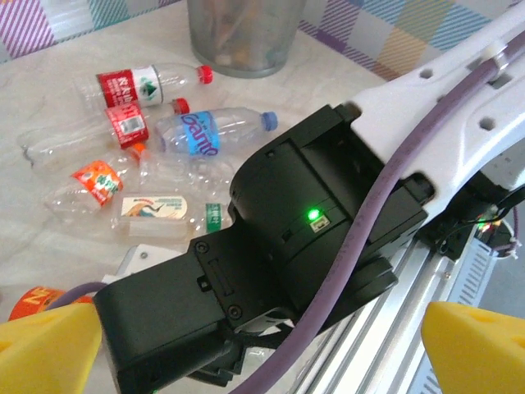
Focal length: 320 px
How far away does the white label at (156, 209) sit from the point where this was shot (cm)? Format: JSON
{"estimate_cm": 39.1}

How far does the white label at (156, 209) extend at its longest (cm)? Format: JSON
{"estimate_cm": 7.7}

